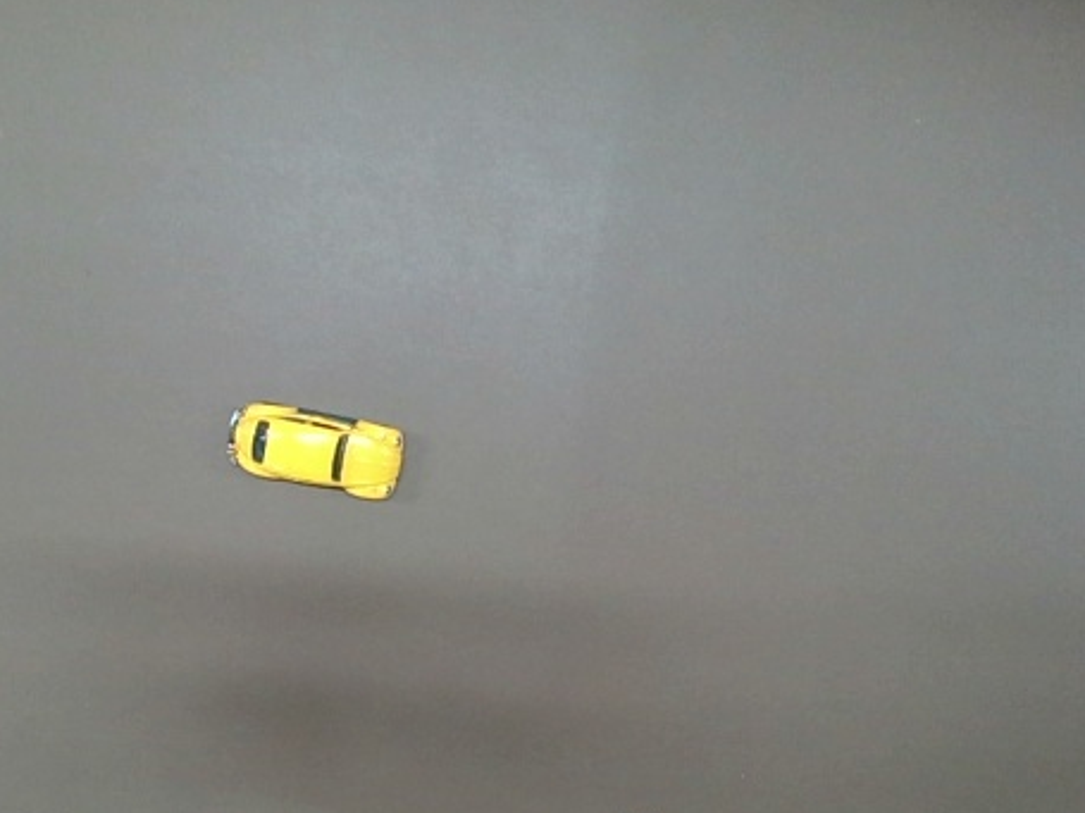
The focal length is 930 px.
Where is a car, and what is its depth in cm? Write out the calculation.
Location: (284, 444)
Opposite edges: (230, 432), (401, 467)
Span in the image = √((401 - 230)² + (467 - 432)²) = 175 px
Actual span ≈ 10.8 cm
Distance = focal length × actual span / span in the image = 930 × 10.8 / 175 = 57.4 cm
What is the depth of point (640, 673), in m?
0.61
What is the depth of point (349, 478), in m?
0.57
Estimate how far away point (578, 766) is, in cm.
62.3
